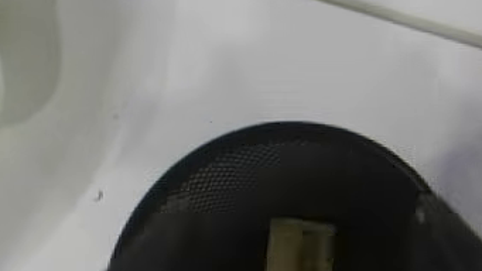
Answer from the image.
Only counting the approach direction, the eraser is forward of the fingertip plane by 9 centimetres.
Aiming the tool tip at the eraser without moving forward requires 0 centimetres to the right and 8 centimetres down.
